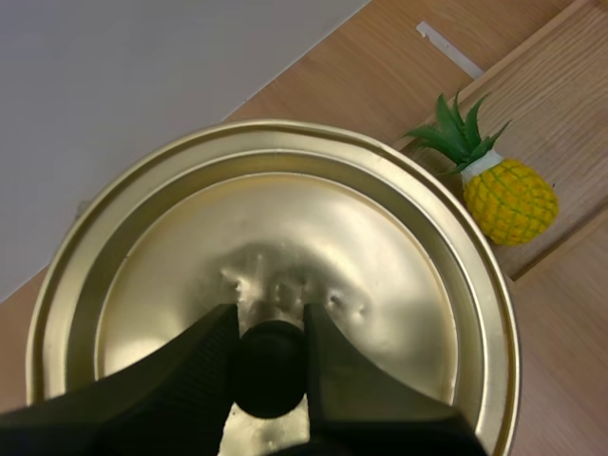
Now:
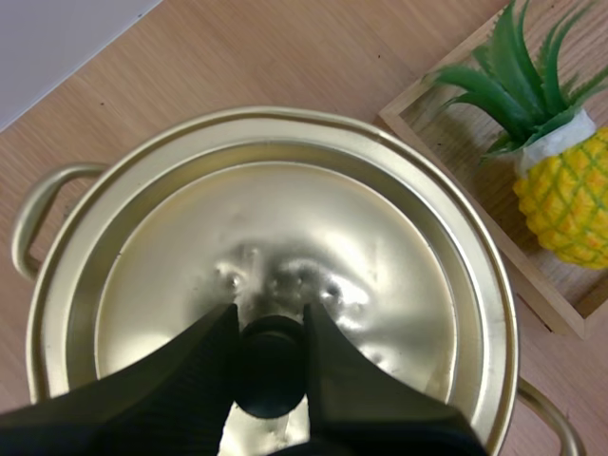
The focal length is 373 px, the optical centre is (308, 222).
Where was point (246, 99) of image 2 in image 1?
hidden
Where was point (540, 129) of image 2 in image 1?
[467, 160]
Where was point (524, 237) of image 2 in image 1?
hidden
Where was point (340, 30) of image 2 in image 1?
[363, 105]
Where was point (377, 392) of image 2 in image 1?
on the gripper
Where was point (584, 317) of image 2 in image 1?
[515, 281]
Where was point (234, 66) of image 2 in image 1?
hidden
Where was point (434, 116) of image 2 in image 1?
[420, 155]
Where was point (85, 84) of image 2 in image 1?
hidden
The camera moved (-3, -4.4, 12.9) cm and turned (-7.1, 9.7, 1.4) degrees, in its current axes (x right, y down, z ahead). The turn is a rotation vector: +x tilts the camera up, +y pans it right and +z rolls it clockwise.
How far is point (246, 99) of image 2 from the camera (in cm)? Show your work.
Same point in image 1: hidden, so can't triangulate
Depth by eye ≈ 22.6 cm
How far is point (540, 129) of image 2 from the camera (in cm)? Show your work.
Same point in image 1: (467, 160)
Lens distortion: small
Corrected for the turn = (467, 160) rotated by (7.1, -9.7, -1.4) degrees = (398, 113)
Disparity in x = 398 - 540 = -142 px
Pixels from centre = 398 - 308 = 90 px
Depth = (focal length * move right - pixels from centre * move ahead) / disparity = (373 * (-3) - 90 * 12.9) / (-142) = (-1119 - 1161) / (-142) = -2280 / (-142) = 16.1 cm
